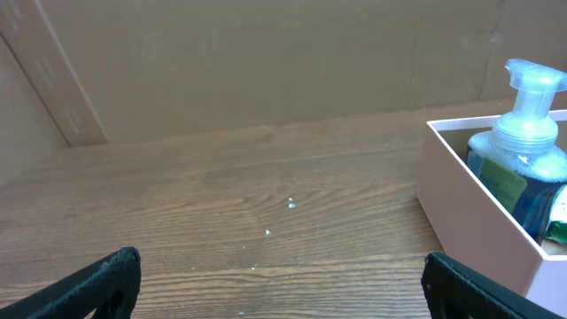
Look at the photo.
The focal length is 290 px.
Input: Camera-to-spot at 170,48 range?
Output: 53.9 cm
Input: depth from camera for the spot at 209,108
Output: 60.3 cm
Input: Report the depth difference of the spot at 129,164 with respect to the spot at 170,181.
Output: 7.3 cm
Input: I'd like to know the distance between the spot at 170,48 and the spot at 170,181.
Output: 25.5 cm
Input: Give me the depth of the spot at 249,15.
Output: 50.9 cm
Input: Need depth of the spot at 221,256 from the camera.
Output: 31.9 cm
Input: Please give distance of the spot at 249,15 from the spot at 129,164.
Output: 35.6 cm
